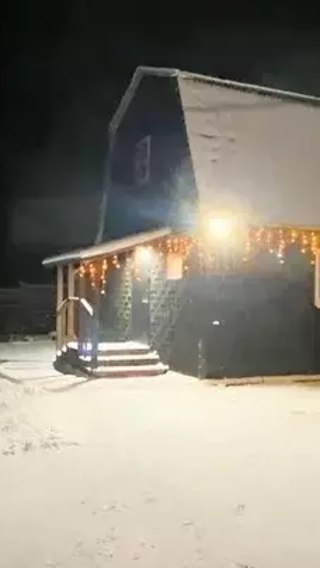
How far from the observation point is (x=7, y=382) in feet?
41.9

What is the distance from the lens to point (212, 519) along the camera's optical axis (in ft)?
17.6

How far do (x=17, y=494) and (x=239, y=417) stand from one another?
4380mm

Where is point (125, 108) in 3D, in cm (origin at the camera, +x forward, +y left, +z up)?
(1779, 90, 459)

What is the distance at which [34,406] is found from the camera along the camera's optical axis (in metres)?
10.3

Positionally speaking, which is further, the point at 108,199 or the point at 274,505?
the point at 108,199

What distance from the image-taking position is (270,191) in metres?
13.7

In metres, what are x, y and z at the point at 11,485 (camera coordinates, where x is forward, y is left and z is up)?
(6.23, 1.37, -1.87)

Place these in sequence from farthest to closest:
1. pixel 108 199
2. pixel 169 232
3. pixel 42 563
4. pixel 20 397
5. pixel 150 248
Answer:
pixel 108 199, pixel 150 248, pixel 169 232, pixel 20 397, pixel 42 563

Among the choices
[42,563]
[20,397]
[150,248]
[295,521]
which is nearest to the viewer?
[42,563]

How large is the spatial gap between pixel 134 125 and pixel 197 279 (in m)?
5.68

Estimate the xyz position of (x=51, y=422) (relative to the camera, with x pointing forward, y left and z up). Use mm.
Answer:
(9087, 1465, -1868)

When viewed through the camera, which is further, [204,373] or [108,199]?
[108,199]

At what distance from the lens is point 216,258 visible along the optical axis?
13225mm

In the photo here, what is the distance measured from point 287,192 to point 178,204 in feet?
7.27

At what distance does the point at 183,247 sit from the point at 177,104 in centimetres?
308

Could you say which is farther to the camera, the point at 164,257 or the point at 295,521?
the point at 164,257

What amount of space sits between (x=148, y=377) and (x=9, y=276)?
86.3 ft

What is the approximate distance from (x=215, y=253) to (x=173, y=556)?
895 centimetres

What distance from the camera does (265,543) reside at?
16.0 feet

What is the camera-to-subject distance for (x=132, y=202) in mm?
16983

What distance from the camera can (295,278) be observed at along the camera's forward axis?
14.0 meters

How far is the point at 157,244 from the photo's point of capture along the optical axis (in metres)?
14.9
